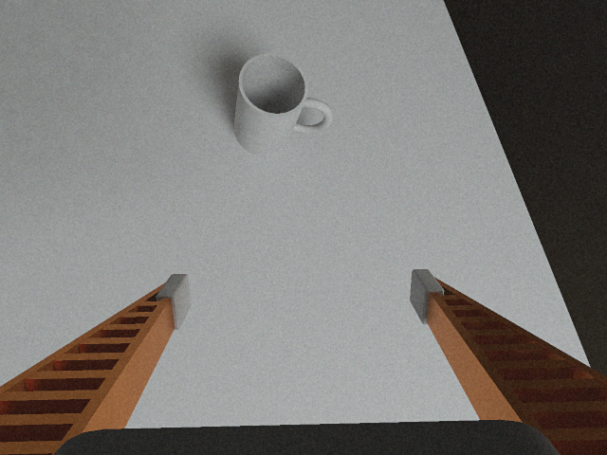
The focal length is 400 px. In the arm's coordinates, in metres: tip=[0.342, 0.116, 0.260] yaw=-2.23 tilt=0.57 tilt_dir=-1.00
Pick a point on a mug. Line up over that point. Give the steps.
Mug: at (274, 95)
Where the gripper would land: (243, 307)
Offset right in the image: about 0.031 m
Offset up in the image: about 0.235 m
Image right, in the arm's axes = (cos(yaw), sin(yaw)) = (cos(-2.23), sin(-2.23)) = (-0.612, -0.790)
Image up, in the arm's axes = (-sin(yaw), cos(yaw)) = (0.790, -0.612)
Move = offset right * image right + offset up * image up = 0.031 * (-0.612, -0.790) + 0.235 * (0.790, -0.612) = (0.167, -0.168) m
Goal = tip + move = (0.342, 0.116) + (0.167, -0.168) = (0.509, -0.052) m
Distance to move = sqrt(0.167^2 + (-0.168)^2) = 0.237 m
Already lined up (within 0.02 m)? 0.237 >= 0.02, so no
